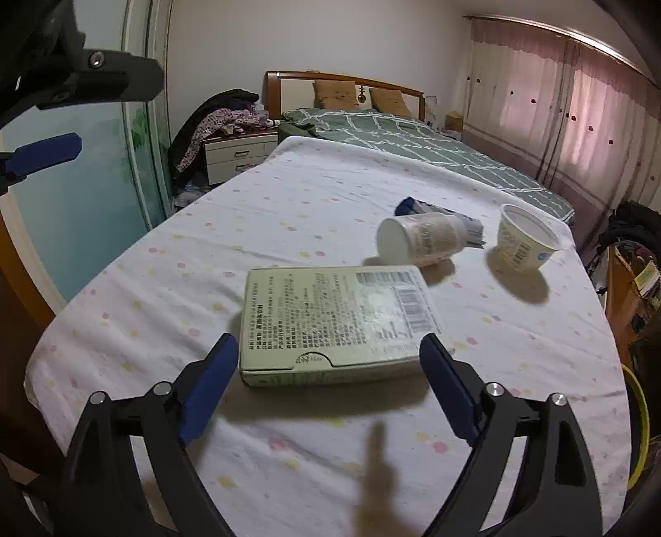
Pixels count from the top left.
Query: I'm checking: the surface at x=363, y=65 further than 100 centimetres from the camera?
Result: Yes.
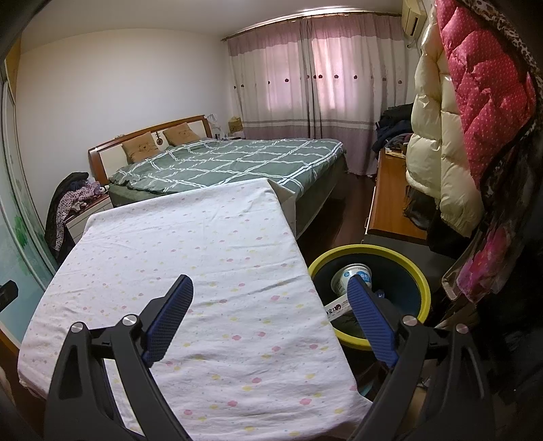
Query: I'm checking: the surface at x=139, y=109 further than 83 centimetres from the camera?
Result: Yes.
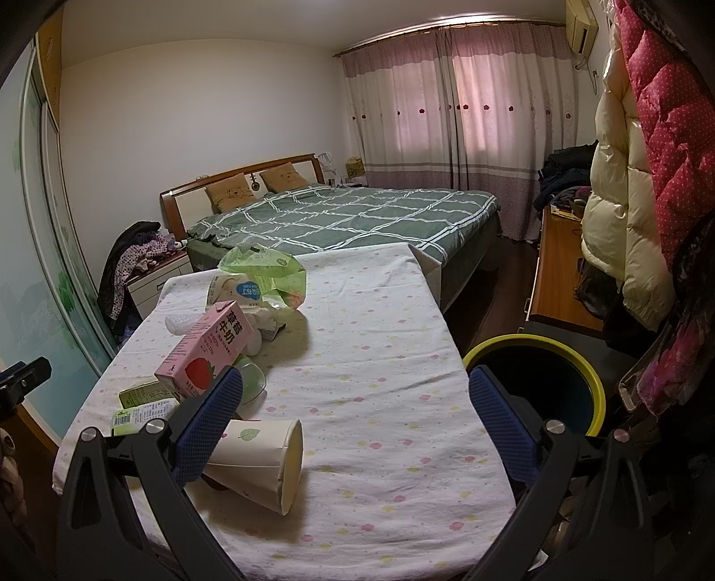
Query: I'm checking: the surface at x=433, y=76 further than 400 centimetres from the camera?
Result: No.
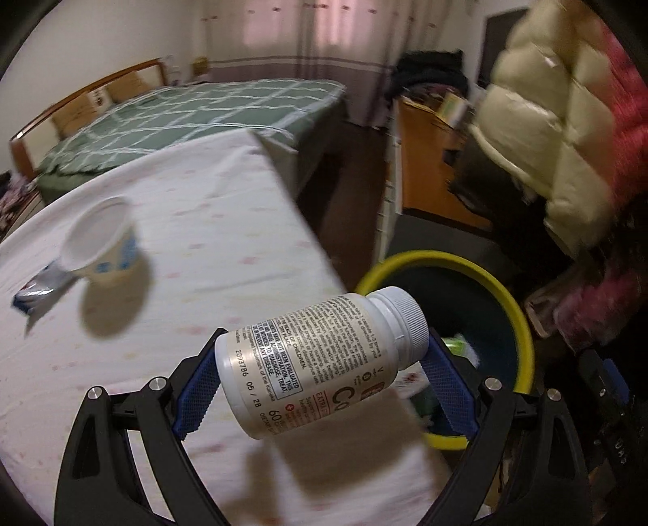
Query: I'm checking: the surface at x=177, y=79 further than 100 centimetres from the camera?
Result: Yes.
